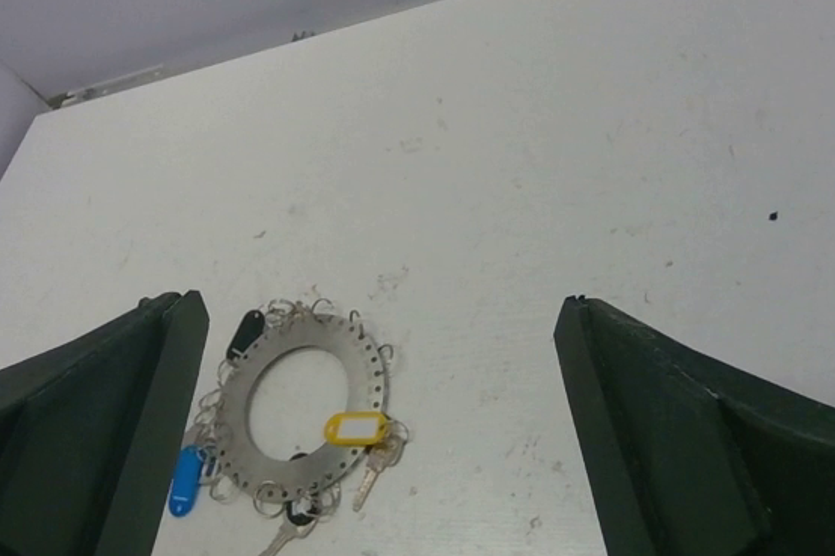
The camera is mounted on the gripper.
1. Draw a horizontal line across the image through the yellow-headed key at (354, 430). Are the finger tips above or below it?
above
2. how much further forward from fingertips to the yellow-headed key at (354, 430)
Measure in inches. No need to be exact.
4 in
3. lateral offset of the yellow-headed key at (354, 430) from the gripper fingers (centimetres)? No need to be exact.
left 2 cm
